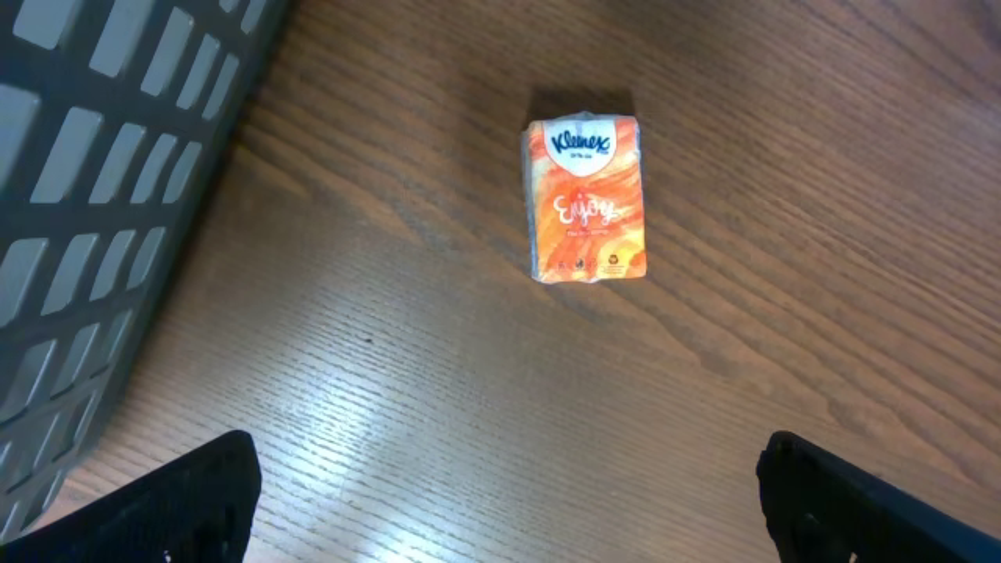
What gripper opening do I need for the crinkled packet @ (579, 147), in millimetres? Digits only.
54
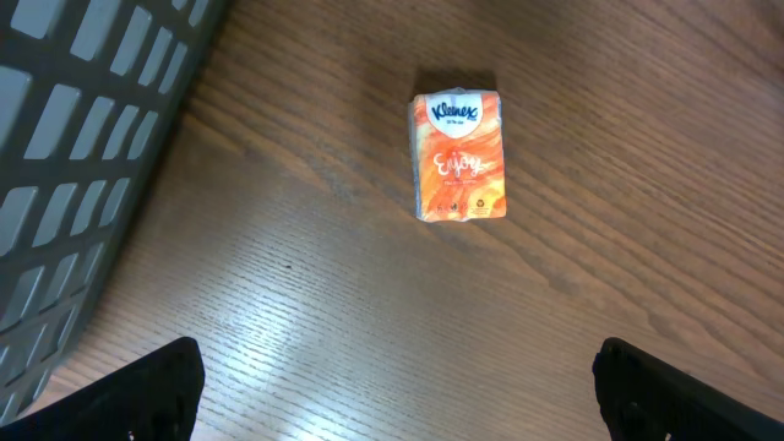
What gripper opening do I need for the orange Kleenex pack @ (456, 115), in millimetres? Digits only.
53
